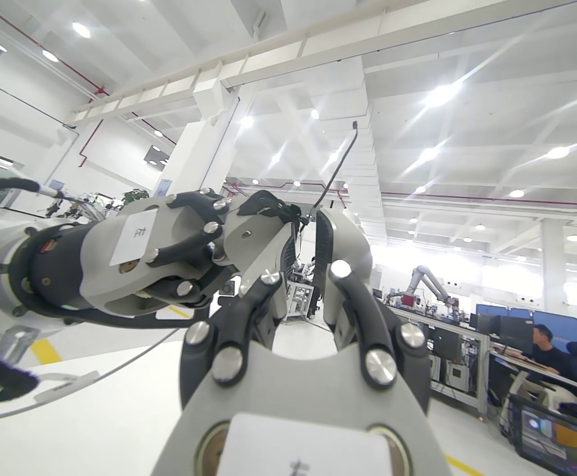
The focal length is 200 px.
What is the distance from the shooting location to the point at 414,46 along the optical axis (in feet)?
9.851

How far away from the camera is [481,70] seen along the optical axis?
10.064 ft

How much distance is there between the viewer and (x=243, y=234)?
11.7 centimetres

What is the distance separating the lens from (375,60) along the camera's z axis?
326.3 cm

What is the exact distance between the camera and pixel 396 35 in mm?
2480

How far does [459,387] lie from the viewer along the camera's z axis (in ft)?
8.078

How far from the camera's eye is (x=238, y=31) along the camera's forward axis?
3.616 metres

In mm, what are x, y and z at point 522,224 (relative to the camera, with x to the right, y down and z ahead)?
(5660, 50, 5259)

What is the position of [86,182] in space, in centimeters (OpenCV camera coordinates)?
(-585.2, -106.7, 536.3)

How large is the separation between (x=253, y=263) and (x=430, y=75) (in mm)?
4516

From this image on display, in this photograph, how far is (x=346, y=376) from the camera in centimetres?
5.6

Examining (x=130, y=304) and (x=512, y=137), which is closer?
(x=130, y=304)

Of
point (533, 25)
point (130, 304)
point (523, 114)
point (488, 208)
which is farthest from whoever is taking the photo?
point (488, 208)

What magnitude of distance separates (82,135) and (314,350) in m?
7.829

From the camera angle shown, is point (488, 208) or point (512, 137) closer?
point (512, 137)

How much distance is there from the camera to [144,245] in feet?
0.390

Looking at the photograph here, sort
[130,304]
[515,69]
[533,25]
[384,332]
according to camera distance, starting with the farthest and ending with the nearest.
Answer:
[515,69] → [533,25] → [130,304] → [384,332]

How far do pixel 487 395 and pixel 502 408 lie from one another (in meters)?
0.294

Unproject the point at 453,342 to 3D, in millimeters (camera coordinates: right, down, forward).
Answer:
(2041, 1660, 2782)

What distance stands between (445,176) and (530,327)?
12.196 feet

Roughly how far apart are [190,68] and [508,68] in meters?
5.496

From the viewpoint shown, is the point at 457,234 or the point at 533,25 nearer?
the point at 533,25

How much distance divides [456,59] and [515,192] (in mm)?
3584
